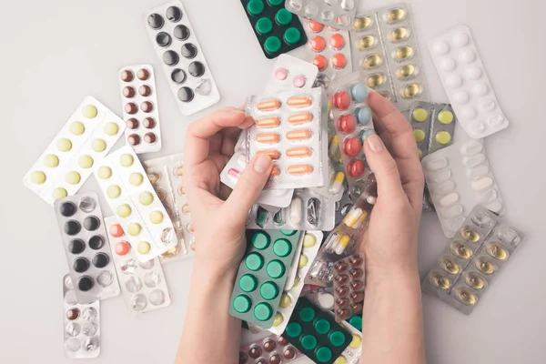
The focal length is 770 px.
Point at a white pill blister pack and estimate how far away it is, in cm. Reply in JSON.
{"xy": [467, 83], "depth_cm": 70.4}
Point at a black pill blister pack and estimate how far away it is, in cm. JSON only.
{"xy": [86, 247], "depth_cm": 71.4}
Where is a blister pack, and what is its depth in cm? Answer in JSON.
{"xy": [136, 204], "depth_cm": 71.0}
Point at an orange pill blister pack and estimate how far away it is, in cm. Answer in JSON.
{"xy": [290, 136], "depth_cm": 63.1}
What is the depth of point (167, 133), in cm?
71.5
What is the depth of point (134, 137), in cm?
71.0
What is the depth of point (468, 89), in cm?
70.3
